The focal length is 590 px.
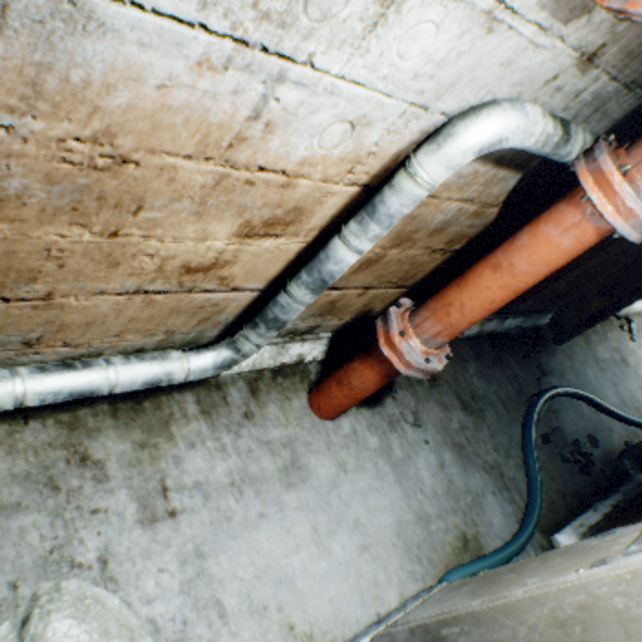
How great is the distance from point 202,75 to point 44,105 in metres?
0.33

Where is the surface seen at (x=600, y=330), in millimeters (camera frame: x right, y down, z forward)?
(3081, 123, 6462)

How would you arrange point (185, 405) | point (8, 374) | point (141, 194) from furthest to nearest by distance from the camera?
point (185, 405) → point (8, 374) → point (141, 194)

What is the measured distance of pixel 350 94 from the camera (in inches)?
62.4

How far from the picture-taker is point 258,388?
2.96 metres

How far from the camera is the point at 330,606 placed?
252 cm

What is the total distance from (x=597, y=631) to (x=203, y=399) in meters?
1.81

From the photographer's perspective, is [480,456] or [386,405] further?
[480,456]

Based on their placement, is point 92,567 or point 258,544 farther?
point 258,544

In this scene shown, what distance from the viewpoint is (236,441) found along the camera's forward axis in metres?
2.70

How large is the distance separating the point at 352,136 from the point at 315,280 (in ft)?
1.91

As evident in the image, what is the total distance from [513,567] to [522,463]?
1919mm

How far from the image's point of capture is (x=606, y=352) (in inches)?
245

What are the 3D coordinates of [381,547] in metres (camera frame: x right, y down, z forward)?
(0.31, 1.16, 2.88)

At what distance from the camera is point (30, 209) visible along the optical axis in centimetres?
144

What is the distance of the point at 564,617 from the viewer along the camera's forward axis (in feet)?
5.72

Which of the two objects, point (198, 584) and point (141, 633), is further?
point (198, 584)

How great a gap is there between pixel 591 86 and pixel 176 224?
1.50 m

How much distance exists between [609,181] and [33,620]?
7.70ft

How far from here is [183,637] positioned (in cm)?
208

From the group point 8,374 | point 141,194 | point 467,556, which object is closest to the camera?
point 141,194

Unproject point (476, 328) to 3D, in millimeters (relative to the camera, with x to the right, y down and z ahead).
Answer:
(1201, 72, 4535)

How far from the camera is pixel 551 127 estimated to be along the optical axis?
6.27 feet
